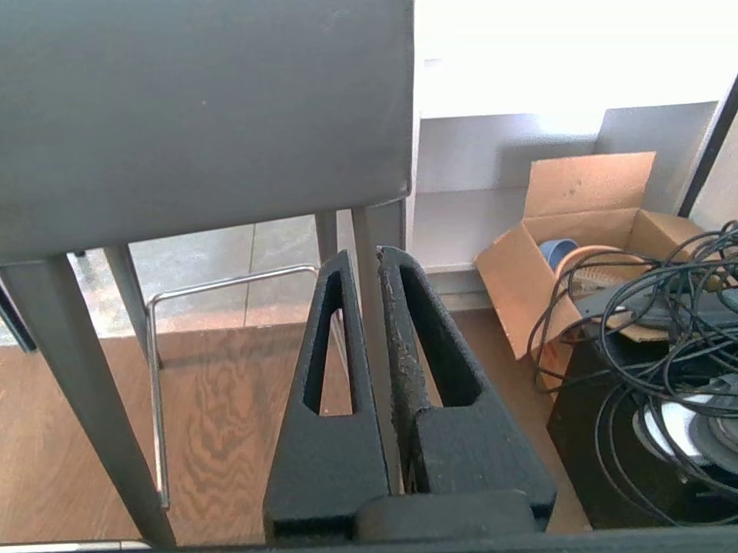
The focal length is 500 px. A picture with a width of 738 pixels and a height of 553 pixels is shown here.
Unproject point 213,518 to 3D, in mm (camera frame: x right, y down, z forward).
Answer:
(-246, 384, 768)

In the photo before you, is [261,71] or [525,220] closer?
[261,71]

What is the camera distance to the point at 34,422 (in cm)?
90.2

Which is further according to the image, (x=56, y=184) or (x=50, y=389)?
(x=50, y=389)

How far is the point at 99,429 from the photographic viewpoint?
1.721 feet

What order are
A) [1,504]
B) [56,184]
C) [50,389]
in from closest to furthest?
[56,184], [1,504], [50,389]

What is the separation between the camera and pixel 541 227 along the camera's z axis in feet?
3.366

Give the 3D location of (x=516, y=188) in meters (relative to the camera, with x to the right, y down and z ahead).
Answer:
(0.379, -0.227, 1.308)

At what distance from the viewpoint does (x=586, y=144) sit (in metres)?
1.279

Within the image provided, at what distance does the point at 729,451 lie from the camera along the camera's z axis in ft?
1.776

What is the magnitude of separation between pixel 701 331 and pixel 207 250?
1124mm

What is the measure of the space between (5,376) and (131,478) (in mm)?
628

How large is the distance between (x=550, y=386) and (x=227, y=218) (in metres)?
0.719

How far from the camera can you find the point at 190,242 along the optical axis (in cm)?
138.6

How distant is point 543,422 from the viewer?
3.041 ft

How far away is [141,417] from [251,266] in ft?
1.618

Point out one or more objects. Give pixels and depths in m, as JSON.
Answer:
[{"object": "cardboard box", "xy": [577, 231], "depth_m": 1.033}]

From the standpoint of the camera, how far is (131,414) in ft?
3.032
